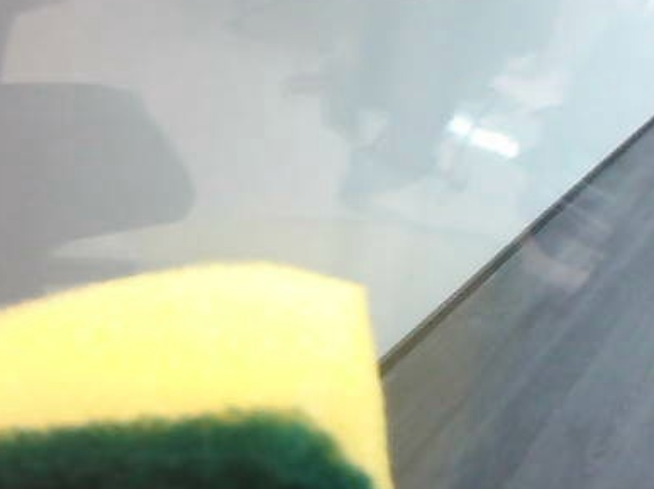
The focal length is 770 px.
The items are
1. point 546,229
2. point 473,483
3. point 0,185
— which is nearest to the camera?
point 0,185

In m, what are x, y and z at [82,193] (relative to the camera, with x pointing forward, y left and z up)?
(0.733, 0.221, 0.046)

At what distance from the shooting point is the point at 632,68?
226.8cm

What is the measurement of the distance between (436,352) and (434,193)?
18.03 inches

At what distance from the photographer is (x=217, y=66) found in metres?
0.80

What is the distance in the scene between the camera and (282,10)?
33.27 inches

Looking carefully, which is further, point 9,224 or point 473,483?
point 473,483

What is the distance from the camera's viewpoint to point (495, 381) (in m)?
1.68

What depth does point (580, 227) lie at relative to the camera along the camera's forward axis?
89.71 inches

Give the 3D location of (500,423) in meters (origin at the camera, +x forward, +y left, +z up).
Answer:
(1.568, -0.360, -0.374)

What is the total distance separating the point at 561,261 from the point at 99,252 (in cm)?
159.2

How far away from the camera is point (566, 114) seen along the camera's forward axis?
191.9cm

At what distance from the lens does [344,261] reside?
1.25m

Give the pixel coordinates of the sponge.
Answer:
[131, 447]

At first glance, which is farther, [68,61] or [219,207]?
[219,207]

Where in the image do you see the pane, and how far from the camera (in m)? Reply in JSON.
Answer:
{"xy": [368, 76], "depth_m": 1.051}

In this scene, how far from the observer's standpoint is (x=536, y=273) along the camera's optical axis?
2048 millimetres

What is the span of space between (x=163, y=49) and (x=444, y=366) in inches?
44.90

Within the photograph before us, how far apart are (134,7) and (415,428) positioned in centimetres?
108.0
